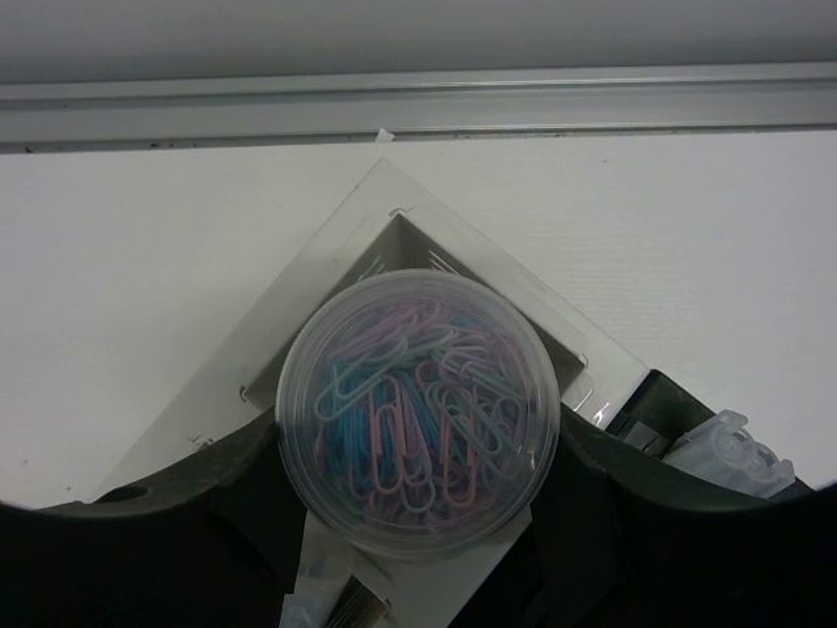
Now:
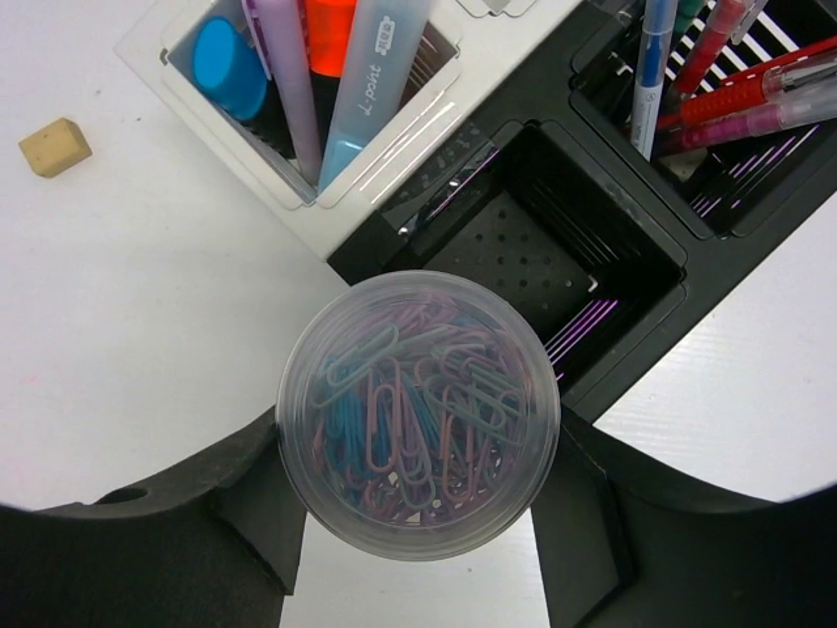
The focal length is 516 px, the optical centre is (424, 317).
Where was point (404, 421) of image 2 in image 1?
moved
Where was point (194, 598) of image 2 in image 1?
on the gripper
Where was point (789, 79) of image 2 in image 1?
hidden
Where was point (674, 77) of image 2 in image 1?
hidden
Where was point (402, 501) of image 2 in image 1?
moved
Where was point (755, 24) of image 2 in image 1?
hidden
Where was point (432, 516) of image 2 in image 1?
moved
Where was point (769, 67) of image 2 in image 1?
hidden
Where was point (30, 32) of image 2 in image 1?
out of view
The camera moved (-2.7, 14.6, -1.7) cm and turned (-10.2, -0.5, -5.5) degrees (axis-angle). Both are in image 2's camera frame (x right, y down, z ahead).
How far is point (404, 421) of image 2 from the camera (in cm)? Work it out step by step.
In image 1: it moved, so can't triangulate
Depth ≈ 10.8 cm
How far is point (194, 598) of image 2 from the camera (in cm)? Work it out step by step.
In image 1: it moves with the camera, so can't triangulate
Depth ≈ 6.5 cm
